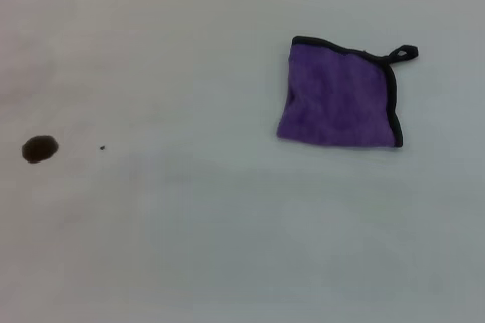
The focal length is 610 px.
the stain near (x=38, y=148) breadth - 3.1 cm
viewer distance to the stain near (x=38, y=148) - 55.6 cm
